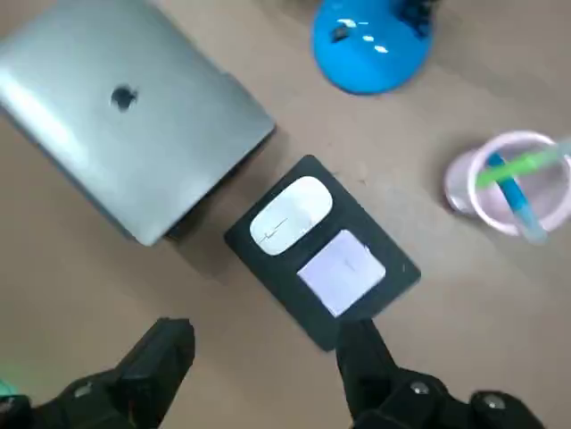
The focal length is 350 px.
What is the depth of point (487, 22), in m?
0.387
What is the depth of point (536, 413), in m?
0.406
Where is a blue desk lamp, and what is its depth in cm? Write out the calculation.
Location: (371, 44)
Edges: (313, 47), (430, 47)
Span in the image = 430 - 313 = 117 px
Actual span ≈ 13.4 cm
Depth = focal length × actual span / span in the image = 350 × 13.4 / 117 = 40.1 cm
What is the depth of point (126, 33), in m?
0.423
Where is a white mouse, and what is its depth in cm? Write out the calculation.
Location: (304, 203)
Edges: (257, 243), (324, 186)
Span in the image = √((324 - 257)² + (243 - 186)²) = 88 px
Actual span ≈ 10.9 cm
Depth = focal length × actual span / span in the image = 350 × 10.9 / 88 = 43.4 cm
